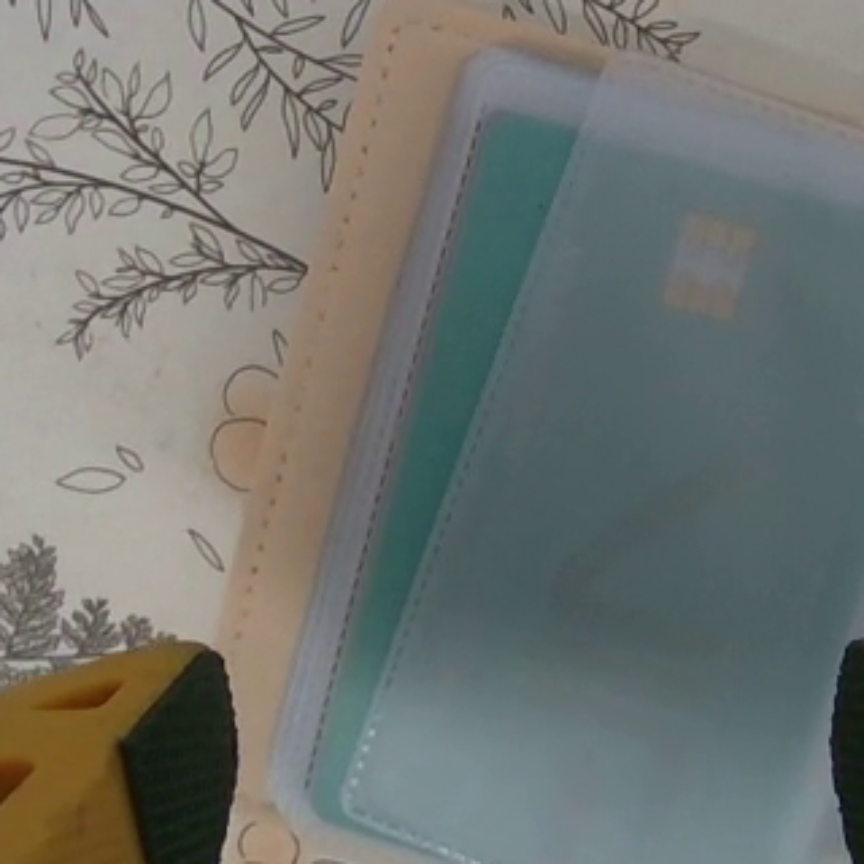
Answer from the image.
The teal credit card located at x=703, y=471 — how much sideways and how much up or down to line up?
Right 2 centimetres, then up 0 centimetres
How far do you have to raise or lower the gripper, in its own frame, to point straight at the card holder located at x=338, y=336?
Up 1 centimetre
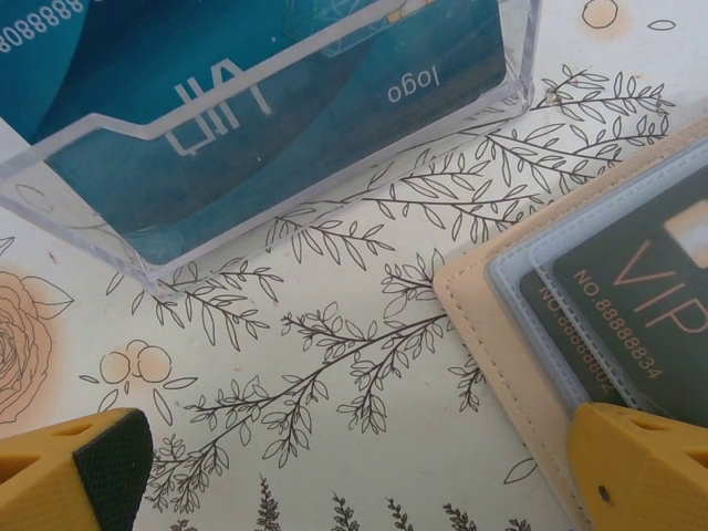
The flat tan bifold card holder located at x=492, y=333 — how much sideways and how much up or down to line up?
Right 3 centimetres, then up 1 centimetre
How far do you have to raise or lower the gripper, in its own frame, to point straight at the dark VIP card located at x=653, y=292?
Up 3 centimetres
